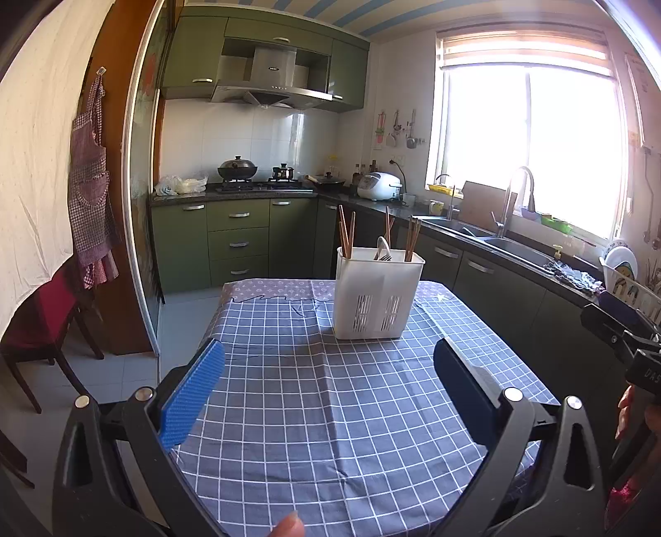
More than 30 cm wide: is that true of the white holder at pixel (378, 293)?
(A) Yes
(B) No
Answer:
(B) No
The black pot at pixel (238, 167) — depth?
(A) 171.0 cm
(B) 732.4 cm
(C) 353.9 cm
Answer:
(A) 171.0 cm
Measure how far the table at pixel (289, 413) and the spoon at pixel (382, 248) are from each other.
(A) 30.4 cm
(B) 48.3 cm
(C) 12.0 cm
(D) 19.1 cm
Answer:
(A) 30.4 cm
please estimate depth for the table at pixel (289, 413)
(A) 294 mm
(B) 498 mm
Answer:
(A) 294 mm
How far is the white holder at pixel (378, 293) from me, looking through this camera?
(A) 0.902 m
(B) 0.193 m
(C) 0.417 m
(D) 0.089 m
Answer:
(C) 0.417 m
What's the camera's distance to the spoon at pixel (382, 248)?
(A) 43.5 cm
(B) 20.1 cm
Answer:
(A) 43.5 cm
